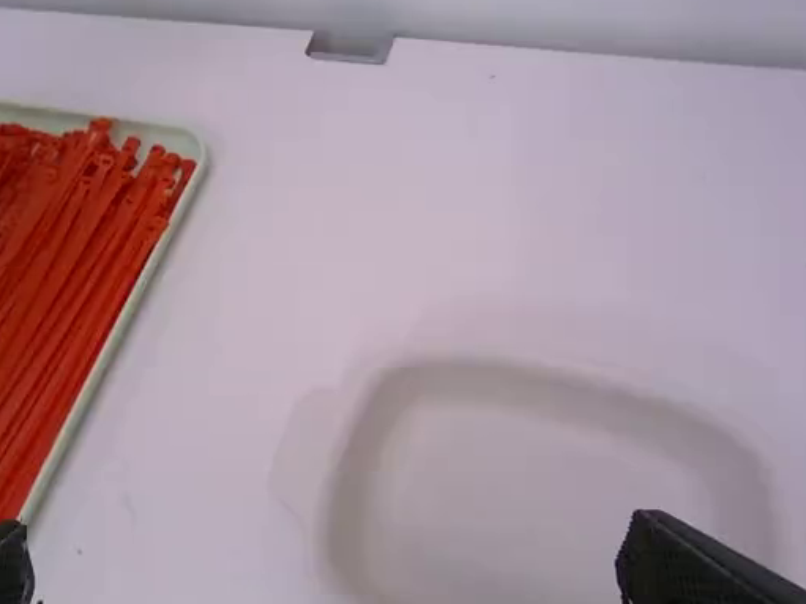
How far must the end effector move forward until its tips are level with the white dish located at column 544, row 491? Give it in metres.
0.166 m
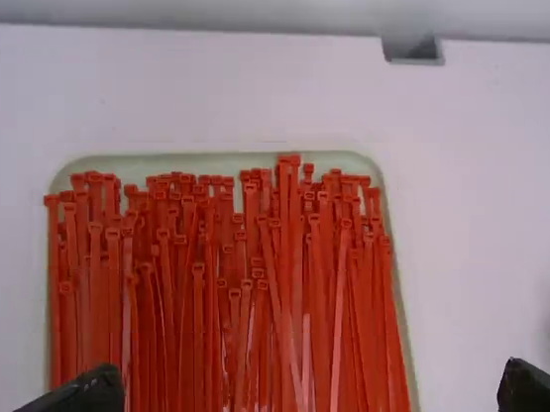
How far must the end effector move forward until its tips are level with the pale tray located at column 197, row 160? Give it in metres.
0.239 m
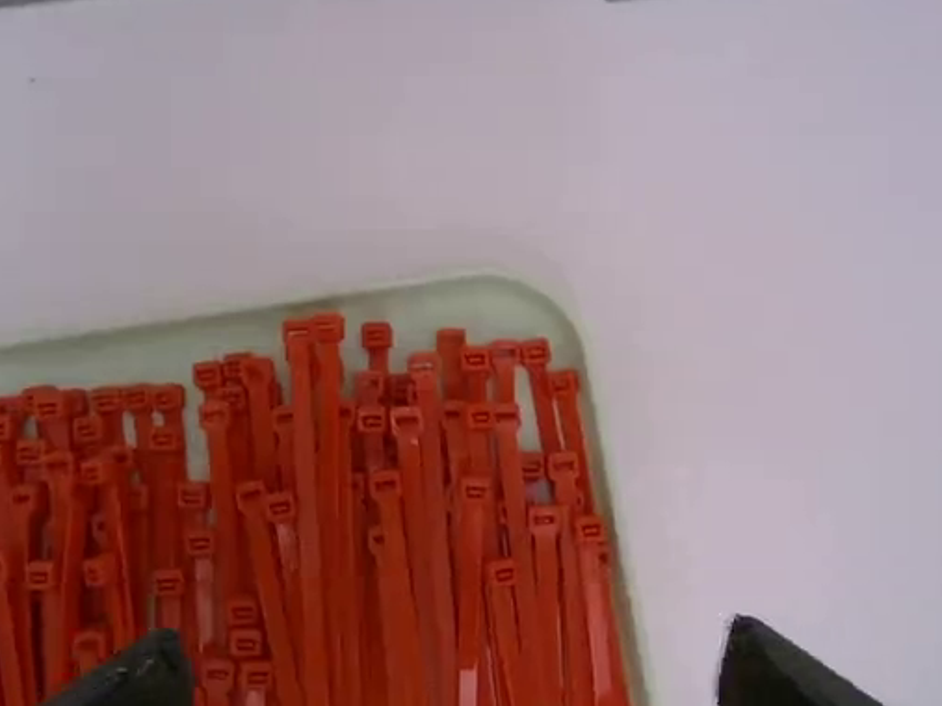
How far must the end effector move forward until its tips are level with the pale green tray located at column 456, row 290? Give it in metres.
0.154 m
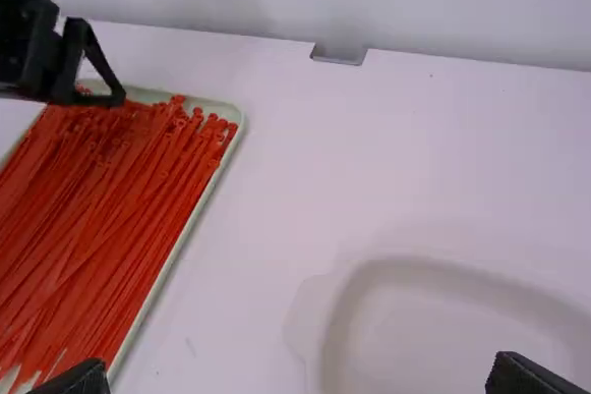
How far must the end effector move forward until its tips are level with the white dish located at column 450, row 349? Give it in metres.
0.159 m
